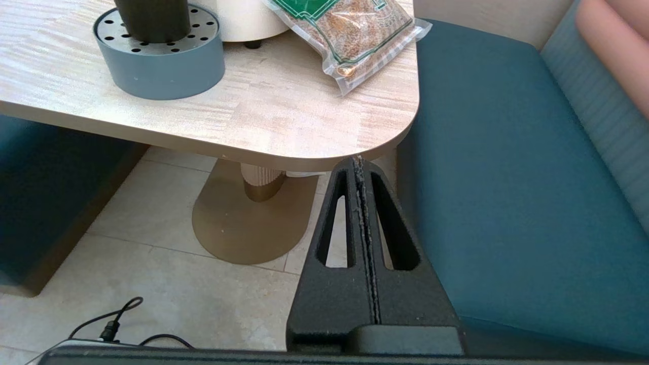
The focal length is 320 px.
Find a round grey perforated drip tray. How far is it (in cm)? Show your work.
Pixel: (163, 71)
Opposite edges: (103, 55), (222, 50)
Apparent size = sqrt((222 - 103)^2 + (55 - 50)^2) = 119 px
True size ≈ 11.3 cm
Depth = focal length * true size / apparent size = 320 * 11.3 / 119 = 30.4 cm
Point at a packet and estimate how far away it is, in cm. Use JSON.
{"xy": [359, 31], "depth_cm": 37.4}
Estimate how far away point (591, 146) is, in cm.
86.6
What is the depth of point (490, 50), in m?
1.122
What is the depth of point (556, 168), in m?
0.787
